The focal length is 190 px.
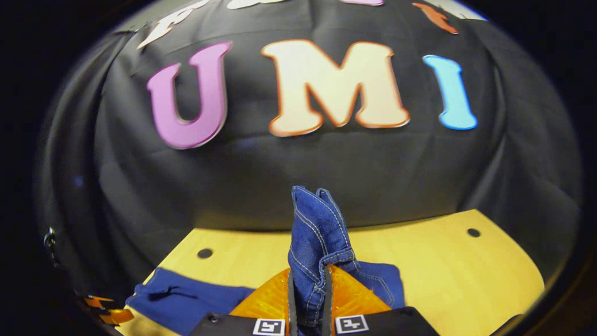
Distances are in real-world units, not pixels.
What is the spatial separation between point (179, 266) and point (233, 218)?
17.9cm

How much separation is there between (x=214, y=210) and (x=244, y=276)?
7.43 inches

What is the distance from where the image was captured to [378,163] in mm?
313

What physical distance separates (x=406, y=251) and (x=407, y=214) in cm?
12.5

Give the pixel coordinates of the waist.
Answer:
(317, 234)

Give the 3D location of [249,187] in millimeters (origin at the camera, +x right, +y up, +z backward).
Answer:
(-95, -42, -347)

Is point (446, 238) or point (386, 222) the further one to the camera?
point (386, 222)

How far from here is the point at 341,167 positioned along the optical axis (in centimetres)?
31.9

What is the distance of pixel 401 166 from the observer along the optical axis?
12.33 inches

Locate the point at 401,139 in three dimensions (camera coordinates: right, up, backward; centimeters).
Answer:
(18.4, 6.4, -29.2)

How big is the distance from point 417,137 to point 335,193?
0.665ft

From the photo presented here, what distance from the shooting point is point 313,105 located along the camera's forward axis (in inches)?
10.97

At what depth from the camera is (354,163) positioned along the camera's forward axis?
31.6 cm

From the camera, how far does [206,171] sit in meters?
0.336

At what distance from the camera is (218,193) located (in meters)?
0.356

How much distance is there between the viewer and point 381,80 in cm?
25.3
